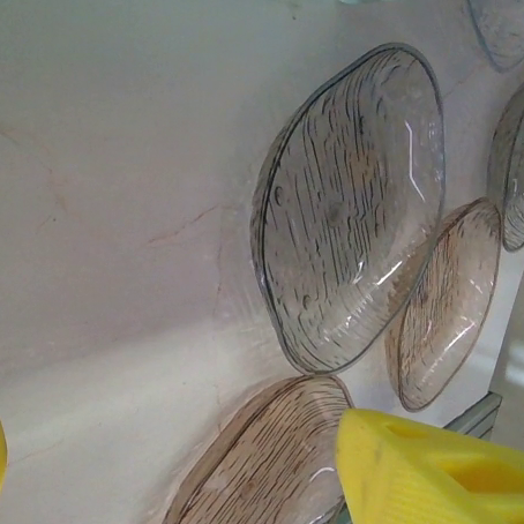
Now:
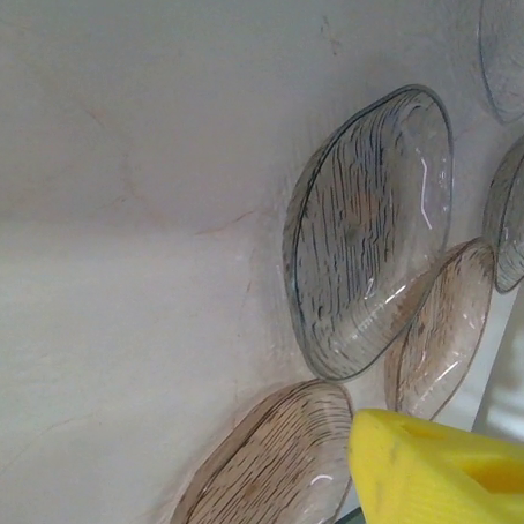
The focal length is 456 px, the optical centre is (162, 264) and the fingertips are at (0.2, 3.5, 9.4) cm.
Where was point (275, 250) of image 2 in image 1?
[245, 245]
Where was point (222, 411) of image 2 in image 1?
[205, 416]
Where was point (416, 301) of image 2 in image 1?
[412, 277]
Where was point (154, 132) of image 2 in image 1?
[80, 139]
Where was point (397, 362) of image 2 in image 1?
[397, 342]
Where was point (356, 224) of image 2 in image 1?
[338, 202]
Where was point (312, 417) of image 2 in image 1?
[308, 407]
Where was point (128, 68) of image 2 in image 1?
[37, 72]
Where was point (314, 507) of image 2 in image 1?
[319, 494]
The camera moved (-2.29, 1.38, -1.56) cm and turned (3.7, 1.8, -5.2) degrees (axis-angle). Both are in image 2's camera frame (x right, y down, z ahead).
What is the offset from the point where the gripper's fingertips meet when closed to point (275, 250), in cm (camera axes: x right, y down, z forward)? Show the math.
In image 1: (245, 245)
Lens distortion: small
Without the rotation = (245, 245) rotated by (-3.7, -1.8, 5.2) degrees = (230, 281)
Parallax in x = 230 - 275 = -45 px
Pixels from centre = 230 - 162 = 68 px
Depth = (focal length · move right - pixels from centre · move ahead) / parallax = (456 · (-2.29) - 68 · (-1.56)) / (-45) = (-1044.24 - (-106.08)) / (-45) = -938.16 / (-45) = 20.8 cm
Right of the camera = (x - centre x) · depth / focal length = (275 - 162) · 20.8 / 456 = 5.2 cm
Down from the camera = (y - centre y) · depth / focal length = (250 - 264) · 20.8 / 456 = -0.6 cm
Offset = (right, down, depth) - fingertips = (5.2, -0.6, 20.8) - (0.2, 3.5, 9.4) = (5.0, -4.1, 11.4) cm
Between the fingers? no
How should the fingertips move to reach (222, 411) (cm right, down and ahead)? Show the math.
In image 1: (205, 416)
Lens distortion: small
Without the rotation = (205, 416) rotated by (-3.7, -1.8, 5.2) degrees = (176, 452)
Parallax in x = 176 - 222 = -46 px
Pixels from centre = 176 - 162 = 14 px
Depth = (focal length · move right - pixels from centre · move ahead) / parallax = (456 · (-2.29) - 14 · (-1.56)) / (-46) = (-1044.24 - (-21.84)) / (-46) = -1022.4 / (-46) = 22.2 cm
Right of the camera = (x - centre x) · depth / focal length = (222 - 162) · 22.2 / 456 = 2.9 cm
Down from the camera = (y - centre y) · depth / focal length = (411 - 264) · 22.2 / 456 = 7.2 cm
Offset = (right, down, depth) - fingertips = (2.9, 7.2, 22.2) - (0.2, 3.5, 9.4) = (2.7, 3.7, 12.8) cm
Between the fingers? no
